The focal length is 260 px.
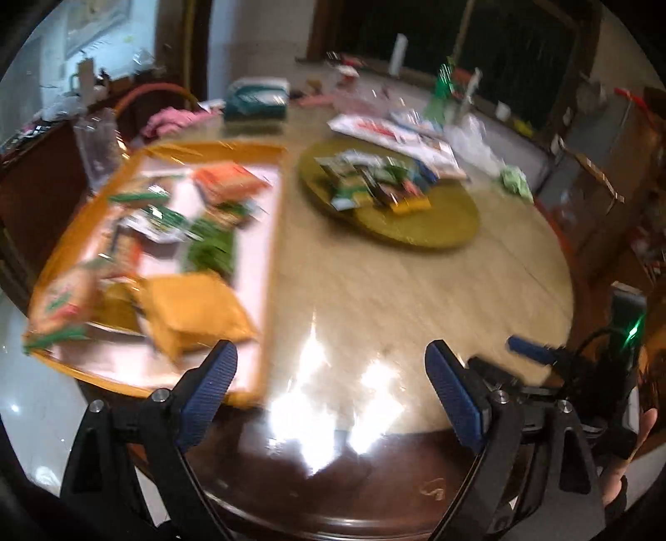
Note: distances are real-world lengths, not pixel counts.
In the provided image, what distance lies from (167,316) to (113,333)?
0.292ft

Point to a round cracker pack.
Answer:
(62,303)

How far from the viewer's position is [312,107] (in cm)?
61.6

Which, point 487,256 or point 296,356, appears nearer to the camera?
point 296,356

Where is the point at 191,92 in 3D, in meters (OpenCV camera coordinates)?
(-0.936, -1.230, 1.211)

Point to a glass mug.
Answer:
(97,145)

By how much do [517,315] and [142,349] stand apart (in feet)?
1.378

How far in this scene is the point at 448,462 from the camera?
0.161m

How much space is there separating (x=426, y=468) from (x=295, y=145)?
1.766 feet

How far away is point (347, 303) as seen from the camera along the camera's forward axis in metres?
0.253

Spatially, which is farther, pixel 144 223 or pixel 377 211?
pixel 377 211

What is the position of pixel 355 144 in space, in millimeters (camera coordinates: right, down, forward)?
(51, -260, 462)

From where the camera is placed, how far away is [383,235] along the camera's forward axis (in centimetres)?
30.2

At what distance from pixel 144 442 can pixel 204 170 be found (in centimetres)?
28.8

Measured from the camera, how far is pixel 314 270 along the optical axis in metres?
0.272

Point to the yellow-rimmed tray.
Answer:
(267,258)

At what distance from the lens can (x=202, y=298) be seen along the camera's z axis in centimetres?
14.6

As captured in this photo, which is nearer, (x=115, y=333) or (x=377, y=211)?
(x=115, y=333)

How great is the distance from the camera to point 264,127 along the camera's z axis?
51.2cm

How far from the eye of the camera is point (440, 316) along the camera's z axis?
261mm

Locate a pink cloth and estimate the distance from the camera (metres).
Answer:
(170, 118), 0.443 metres

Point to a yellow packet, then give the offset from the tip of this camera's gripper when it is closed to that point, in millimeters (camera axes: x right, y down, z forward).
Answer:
[195,310], offset (-79, -13, 5)

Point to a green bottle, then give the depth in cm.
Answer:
(443,89), 66.0 cm
